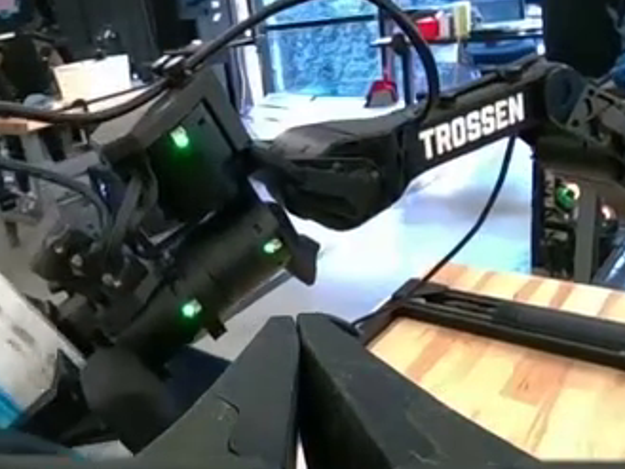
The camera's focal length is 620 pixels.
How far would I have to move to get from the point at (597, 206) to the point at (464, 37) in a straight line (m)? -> 2.92 m
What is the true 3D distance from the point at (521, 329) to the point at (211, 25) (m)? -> 4.46 m
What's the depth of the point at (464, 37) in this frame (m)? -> 4.81 m
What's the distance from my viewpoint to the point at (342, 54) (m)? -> 5.69 m
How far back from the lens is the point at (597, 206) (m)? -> 2.25 m
